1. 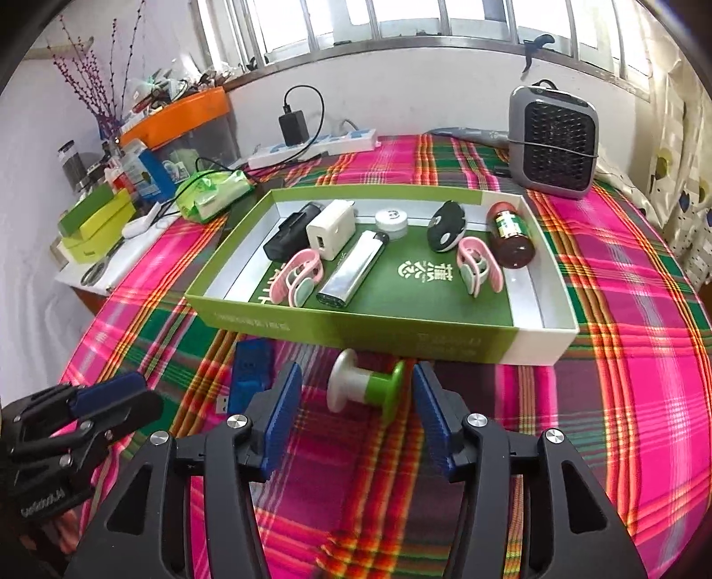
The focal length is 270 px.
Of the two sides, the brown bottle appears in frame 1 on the right.
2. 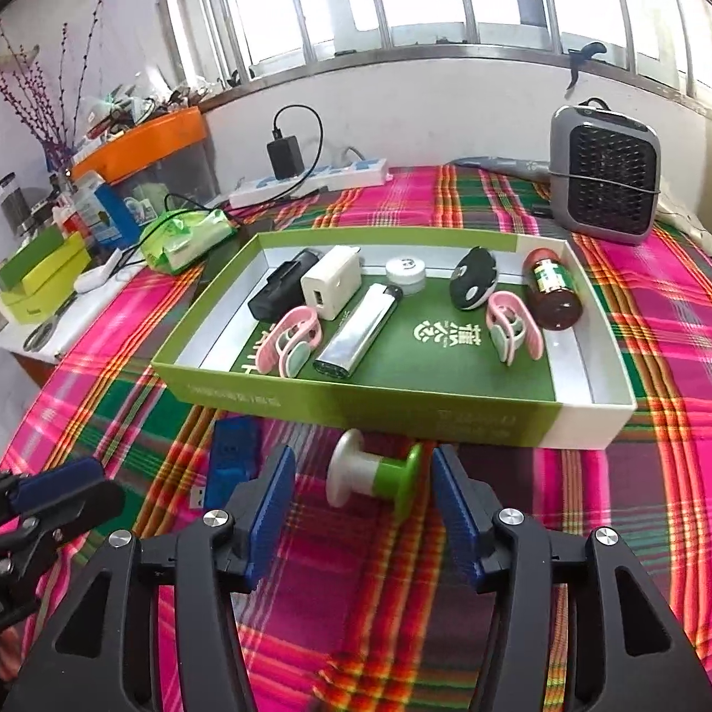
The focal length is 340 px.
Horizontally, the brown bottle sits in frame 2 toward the right.
